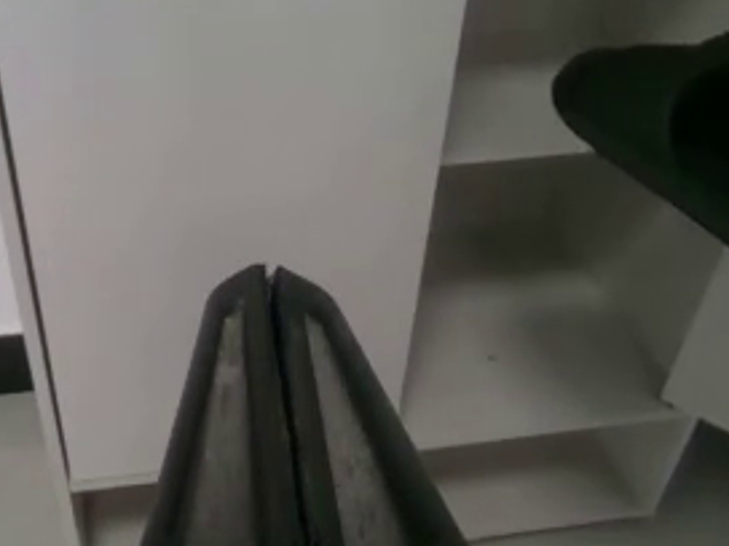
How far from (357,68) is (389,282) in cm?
13.1

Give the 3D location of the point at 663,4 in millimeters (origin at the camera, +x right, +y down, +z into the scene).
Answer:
(193, -178, 643)

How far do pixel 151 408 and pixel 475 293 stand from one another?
12.60 inches

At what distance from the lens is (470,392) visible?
2.151ft

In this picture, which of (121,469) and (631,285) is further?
(631,285)

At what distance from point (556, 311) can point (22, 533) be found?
1.478 feet

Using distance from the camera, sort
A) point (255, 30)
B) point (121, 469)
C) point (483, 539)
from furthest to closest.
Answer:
point (483, 539), point (121, 469), point (255, 30)

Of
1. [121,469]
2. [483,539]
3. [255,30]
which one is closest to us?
[255,30]

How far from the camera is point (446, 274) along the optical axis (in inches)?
29.56

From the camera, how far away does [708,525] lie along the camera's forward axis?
747 mm

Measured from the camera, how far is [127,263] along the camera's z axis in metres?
0.439

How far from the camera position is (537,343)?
70.0 centimetres

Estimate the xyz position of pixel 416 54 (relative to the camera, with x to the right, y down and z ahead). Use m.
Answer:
(0.022, -0.101, 0.427)

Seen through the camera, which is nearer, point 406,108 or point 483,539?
point 406,108

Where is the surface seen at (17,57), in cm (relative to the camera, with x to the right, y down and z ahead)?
(-14.9, -9.3, 36.3)

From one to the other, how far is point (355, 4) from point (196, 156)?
3.90 inches

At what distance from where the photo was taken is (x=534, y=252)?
77.9 cm

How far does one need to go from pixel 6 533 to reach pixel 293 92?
42.5cm

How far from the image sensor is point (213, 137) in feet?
1.364

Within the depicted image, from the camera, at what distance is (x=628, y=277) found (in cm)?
70.8

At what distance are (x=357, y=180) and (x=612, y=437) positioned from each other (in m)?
0.406

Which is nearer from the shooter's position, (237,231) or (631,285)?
(237,231)

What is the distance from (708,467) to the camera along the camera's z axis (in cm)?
79.0
